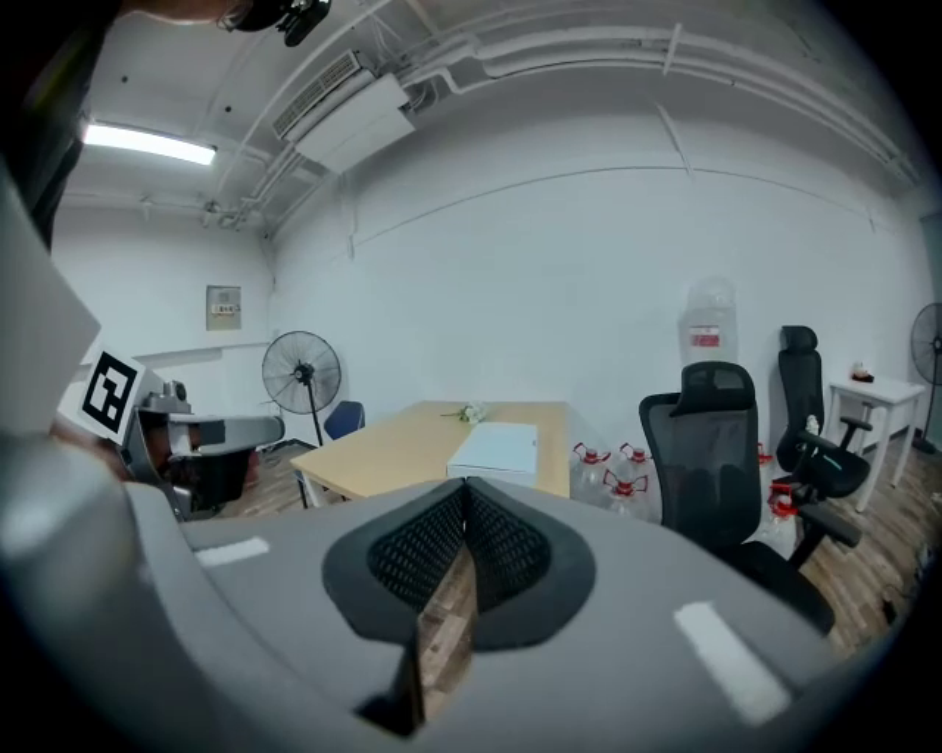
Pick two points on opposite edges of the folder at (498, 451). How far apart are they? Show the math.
Actual size ≈ 23.3 cm
Edges: (459, 447), (537, 456)
Size in pixels = √((537 − 459)² + (456 − 447)²) = 79 px
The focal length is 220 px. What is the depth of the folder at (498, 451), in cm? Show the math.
Depth = focal length × actual size ÷ size in pixels = 220 × 23.3 ÷ 79 = 64.9 cm
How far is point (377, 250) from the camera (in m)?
1.619
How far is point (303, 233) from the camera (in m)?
2.044
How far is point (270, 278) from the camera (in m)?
2.381
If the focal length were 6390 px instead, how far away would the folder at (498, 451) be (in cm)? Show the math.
Depth = focal length × actual size ÷ size in pixels = 6390 × 23.3 ÷ 79 = 1884.6 cm
